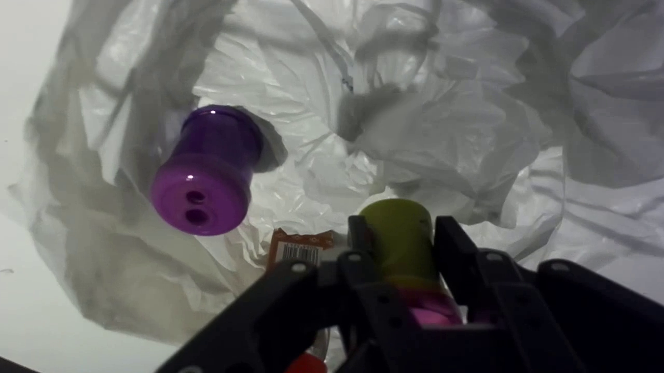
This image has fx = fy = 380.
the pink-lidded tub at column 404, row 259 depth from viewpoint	150 millimetres
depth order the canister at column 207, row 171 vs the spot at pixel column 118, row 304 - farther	the spot at pixel column 118, row 304
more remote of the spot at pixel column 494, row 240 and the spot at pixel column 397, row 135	the spot at pixel column 494, row 240
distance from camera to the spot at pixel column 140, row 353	426 millimetres
